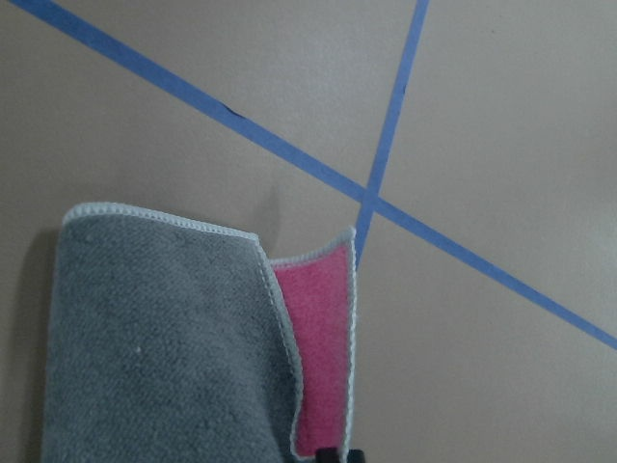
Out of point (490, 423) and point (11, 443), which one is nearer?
point (11, 443)

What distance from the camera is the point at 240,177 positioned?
0.227 metres

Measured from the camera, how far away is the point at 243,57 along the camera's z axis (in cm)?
23.5

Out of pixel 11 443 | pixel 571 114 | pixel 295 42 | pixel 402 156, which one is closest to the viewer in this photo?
pixel 11 443

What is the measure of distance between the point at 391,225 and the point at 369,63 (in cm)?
10.3

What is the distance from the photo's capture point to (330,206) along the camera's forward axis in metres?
0.254

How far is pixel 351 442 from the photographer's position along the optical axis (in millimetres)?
241

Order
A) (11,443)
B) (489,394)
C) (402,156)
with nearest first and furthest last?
1. (11,443)
2. (402,156)
3. (489,394)

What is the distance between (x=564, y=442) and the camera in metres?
0.353

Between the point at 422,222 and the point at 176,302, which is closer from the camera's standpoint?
the point at 176,302

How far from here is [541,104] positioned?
1.251 feet

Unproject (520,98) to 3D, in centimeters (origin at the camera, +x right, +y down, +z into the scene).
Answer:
(17.3, -11.0, 36.5)

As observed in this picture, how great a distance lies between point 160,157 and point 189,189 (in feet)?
0.063

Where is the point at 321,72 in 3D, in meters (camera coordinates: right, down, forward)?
(0.008, -0.094, 0.261)

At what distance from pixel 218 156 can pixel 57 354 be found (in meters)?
0.111

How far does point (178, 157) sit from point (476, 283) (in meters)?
0.219

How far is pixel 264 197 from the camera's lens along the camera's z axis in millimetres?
233

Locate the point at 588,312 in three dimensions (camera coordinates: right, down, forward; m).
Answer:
(0.245, 0.069, 0.390)

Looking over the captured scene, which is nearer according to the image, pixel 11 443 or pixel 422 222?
pixel 11 443

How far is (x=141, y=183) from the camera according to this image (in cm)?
20.1

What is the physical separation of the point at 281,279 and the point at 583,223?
0.318 meters

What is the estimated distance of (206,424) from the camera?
171 mm

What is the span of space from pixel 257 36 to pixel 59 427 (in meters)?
0.203
